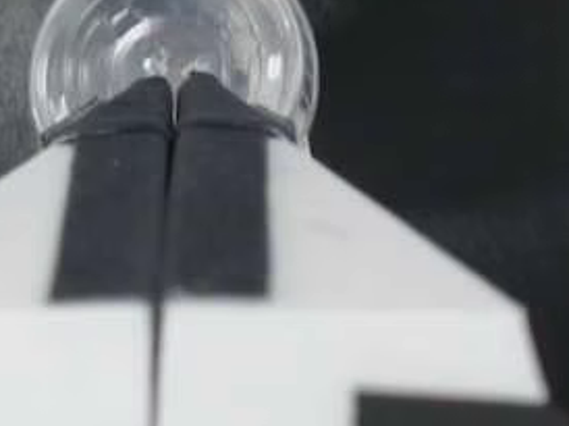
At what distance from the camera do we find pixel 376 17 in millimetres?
238

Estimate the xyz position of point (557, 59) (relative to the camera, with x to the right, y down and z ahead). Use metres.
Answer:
(0.047, -0.027, 0.233)

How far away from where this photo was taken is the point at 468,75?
233 millimetres

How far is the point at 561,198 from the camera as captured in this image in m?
0.226

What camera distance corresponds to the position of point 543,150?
22.9 centimetres

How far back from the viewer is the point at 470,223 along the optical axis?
0.227m

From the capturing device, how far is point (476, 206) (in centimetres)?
22.7

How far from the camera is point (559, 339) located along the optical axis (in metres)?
0.220

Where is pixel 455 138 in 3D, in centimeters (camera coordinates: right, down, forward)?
(2.9, -1.3, 23.1)

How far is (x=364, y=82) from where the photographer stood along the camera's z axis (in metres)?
0.235

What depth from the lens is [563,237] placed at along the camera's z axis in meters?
0.224
